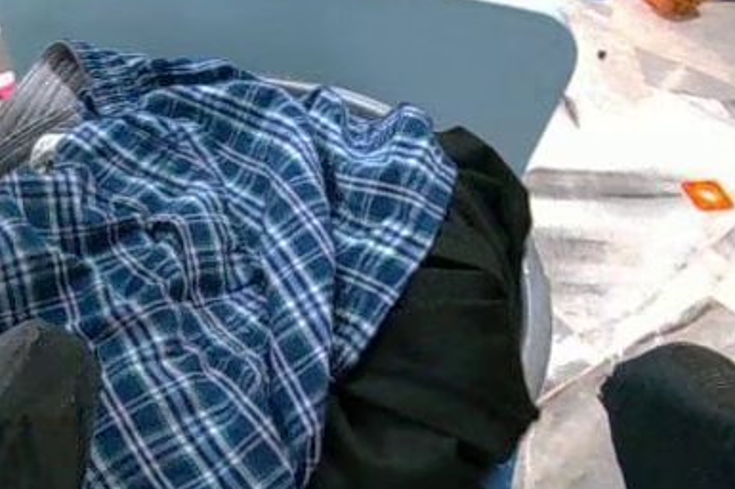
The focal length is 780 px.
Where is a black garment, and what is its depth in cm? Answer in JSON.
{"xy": [432, 411], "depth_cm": 27.5}
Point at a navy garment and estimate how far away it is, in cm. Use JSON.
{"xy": [228, 230], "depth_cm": 33.1}
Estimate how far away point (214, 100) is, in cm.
37.7
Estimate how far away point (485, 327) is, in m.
0.293
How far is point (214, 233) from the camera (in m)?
0.325
